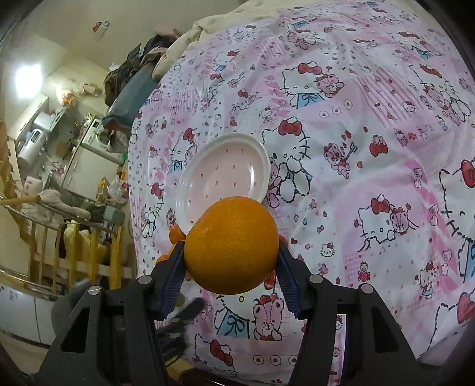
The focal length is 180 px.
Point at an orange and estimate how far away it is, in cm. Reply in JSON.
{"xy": [231, 247], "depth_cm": 8.9}
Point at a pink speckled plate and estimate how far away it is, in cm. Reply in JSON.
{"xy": [233, 165], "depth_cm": 32.6}
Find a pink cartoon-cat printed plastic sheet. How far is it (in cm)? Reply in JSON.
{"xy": [356, 98], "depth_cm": 19.1}
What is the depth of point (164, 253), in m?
0.345
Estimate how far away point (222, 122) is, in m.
0.368
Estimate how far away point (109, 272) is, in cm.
125.8
